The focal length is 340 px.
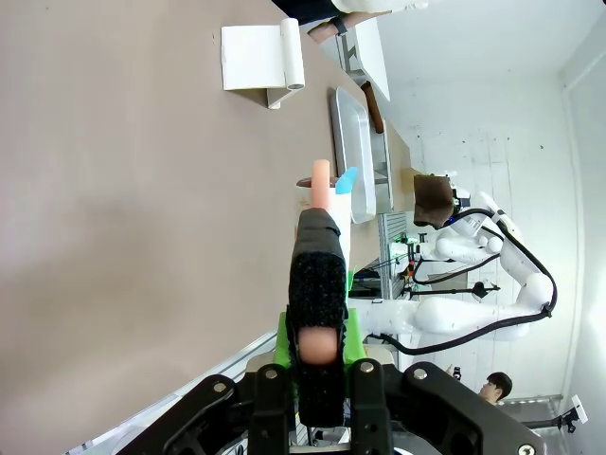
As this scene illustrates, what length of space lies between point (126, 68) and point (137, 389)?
314mm

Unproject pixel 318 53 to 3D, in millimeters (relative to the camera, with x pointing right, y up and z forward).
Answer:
(22, 476, 760)

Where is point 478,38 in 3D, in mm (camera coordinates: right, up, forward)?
(1712, 2095, 2733)

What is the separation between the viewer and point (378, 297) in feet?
7.623

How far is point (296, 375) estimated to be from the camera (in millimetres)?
117

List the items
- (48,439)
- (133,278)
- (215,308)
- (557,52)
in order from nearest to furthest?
1. (48,439)
2. (133,278)
3. (215,308)
4. (557,52)

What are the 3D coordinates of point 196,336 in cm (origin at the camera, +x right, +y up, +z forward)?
(-12.9, -10.3, 36.6)

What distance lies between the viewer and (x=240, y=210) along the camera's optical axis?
457 millimetres

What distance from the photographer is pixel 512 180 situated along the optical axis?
3554 mm

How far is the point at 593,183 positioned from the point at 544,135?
0.914 metres

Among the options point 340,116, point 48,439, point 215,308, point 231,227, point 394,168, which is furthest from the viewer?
point 394,168

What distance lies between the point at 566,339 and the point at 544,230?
1.387 m

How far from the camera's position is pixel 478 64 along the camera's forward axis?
3295 millimetres

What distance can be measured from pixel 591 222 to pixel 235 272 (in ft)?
13.059

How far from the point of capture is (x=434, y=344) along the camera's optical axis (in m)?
1.016

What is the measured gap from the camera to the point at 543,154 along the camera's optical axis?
3333 millimetres

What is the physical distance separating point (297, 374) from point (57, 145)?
257 mm

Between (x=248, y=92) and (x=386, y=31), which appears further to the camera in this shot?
(x=386, y=31)

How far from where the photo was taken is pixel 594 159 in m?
2.605

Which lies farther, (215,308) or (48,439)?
(215,308)

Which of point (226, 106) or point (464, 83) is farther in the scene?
point (464, 83)

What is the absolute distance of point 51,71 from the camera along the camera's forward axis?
7.86 inches

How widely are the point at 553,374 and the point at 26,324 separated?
4822mm
